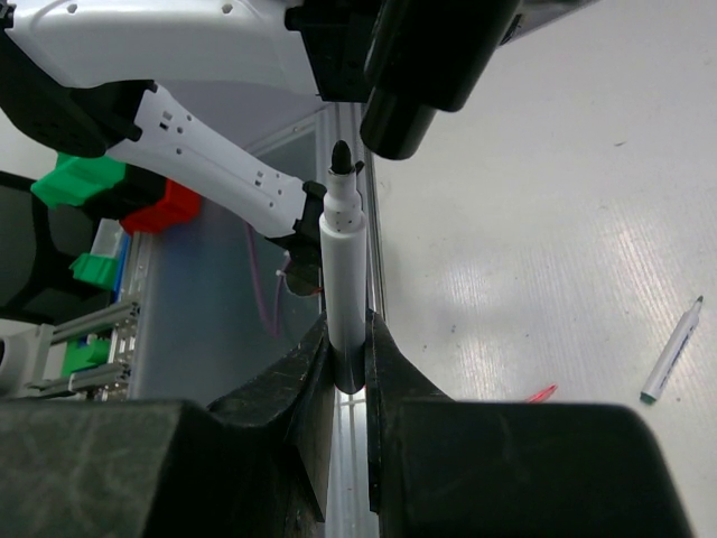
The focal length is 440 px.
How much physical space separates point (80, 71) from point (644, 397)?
0.520 m

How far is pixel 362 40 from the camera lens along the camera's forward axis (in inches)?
8.51

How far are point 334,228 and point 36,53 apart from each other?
0.939ft

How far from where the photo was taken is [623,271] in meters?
0.450

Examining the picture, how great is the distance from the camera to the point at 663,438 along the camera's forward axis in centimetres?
38.7

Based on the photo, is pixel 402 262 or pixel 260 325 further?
pixel 260 325

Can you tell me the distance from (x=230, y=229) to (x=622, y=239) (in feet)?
2.005

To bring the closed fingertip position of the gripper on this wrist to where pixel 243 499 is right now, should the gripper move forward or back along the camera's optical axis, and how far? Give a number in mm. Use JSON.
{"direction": "back", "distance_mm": 108}

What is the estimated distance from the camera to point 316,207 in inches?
20.31

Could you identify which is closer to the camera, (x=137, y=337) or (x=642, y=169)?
(x=642, y=169)

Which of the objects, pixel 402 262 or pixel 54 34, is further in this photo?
pixel 402 262

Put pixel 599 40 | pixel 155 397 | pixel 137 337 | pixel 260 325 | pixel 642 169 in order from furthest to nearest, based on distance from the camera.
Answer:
pixel 137 337
pixel 155 397
pixel 260 325
pixel 599 40
pixel 642 169

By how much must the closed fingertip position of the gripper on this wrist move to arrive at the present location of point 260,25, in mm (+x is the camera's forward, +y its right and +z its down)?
(79, -50, -144)

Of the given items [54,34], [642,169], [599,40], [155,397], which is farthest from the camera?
[155,397]

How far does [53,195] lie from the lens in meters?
0.735

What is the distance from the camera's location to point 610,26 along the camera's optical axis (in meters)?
0.552

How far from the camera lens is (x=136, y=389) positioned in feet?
2.521

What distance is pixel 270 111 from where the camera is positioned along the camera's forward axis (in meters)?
0.769

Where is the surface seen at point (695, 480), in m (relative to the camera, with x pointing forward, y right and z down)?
(0.368, 0.277, 0.180)

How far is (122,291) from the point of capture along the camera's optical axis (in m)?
0.879

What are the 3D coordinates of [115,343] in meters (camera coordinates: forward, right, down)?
(0.838, -0.482, 0.147)

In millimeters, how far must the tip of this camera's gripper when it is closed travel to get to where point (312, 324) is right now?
486

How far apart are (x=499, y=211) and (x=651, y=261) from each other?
0.173m

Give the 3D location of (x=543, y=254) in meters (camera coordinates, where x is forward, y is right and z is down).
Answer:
(0.496, 0.200, -0.013)

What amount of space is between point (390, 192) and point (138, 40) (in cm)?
42.4

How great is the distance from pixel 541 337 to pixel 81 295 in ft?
4.536

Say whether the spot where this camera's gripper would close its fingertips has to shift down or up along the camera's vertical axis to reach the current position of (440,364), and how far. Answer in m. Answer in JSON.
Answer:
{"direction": "down", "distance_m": 0.096}
